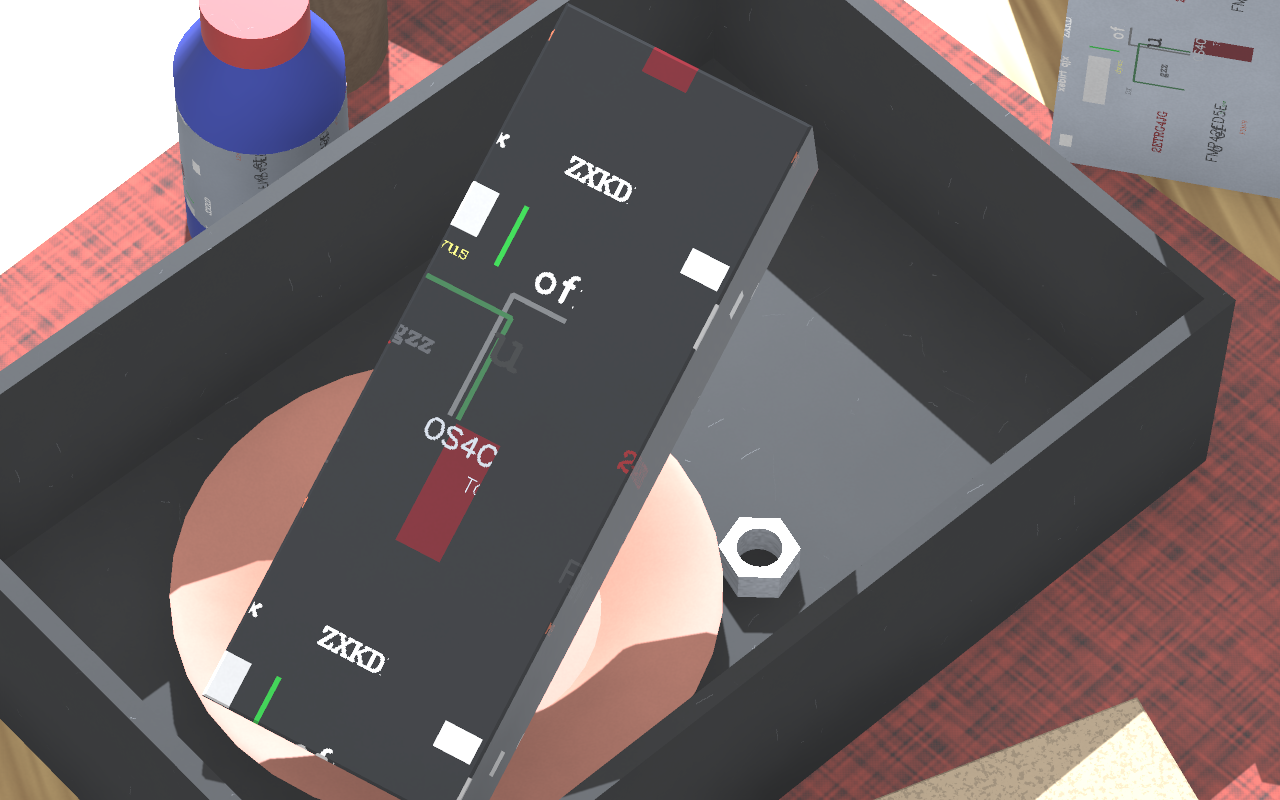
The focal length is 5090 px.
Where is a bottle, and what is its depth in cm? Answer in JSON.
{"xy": [253, 100], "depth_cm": 138.2}
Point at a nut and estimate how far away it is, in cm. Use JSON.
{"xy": [763, 539], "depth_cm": 138.3}
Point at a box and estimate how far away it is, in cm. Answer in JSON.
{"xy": [518, 416], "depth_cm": 126.1}
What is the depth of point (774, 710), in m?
1.303
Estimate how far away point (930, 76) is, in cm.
139.4
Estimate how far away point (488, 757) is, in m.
1.265
